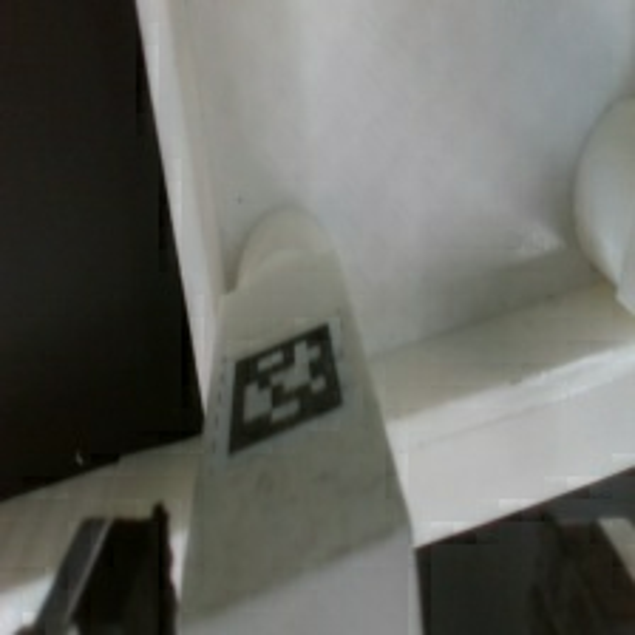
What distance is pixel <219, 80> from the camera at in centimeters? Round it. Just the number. 13
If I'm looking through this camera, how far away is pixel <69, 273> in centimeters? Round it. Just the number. 14
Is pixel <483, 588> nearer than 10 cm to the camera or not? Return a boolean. false
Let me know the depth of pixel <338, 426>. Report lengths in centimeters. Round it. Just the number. 7
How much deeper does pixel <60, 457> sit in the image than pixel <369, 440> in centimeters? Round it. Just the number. 8
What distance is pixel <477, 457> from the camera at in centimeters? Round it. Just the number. 14
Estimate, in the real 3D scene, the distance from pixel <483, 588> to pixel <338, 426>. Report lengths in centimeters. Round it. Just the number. 14
